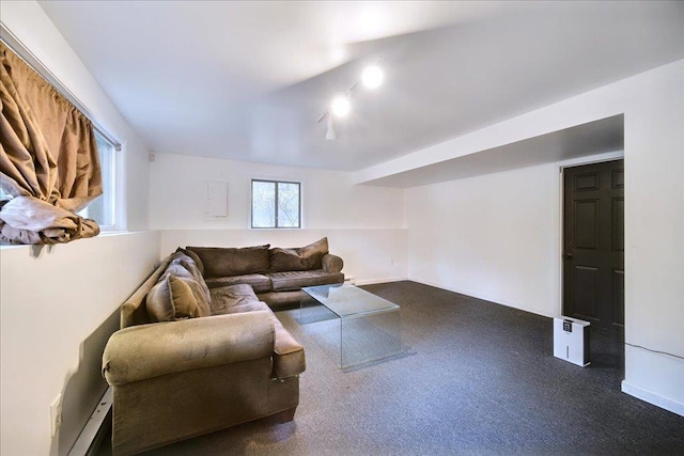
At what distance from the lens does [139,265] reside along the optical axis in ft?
8.95

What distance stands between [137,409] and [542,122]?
3.51 meters

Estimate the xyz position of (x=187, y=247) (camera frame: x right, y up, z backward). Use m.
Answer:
(-2.21, -0.27, -3.90)

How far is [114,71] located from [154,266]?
96.2 inches

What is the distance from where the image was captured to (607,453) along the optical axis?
1.44 meters

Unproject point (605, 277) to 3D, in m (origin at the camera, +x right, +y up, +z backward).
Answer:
(2.97, -0.55, -3.08)

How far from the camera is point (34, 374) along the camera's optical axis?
107cm

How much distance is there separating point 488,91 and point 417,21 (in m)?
1.05

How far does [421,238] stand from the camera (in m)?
5.59

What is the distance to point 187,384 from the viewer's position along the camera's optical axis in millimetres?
1417

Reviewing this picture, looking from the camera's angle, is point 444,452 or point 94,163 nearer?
point 444,452

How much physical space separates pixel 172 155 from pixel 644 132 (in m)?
5.17

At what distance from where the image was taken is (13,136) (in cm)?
113

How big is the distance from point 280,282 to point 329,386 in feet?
6.21

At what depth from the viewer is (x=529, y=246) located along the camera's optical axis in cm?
373

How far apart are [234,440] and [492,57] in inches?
108

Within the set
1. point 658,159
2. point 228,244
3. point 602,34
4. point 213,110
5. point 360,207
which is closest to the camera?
point 602,34

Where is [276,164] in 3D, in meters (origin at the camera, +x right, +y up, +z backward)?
(-1.15, 1.11, -4.79)

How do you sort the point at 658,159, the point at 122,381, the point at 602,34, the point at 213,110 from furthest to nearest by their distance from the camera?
1. the point at 213,110
2. the point at 658,159
3. the point at 602,34
4. the point at 122,381

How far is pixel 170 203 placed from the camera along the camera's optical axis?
4117 mm

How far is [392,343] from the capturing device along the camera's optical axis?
9.01ft

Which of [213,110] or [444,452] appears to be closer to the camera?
[444,452]

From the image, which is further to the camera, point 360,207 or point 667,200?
point 360,207
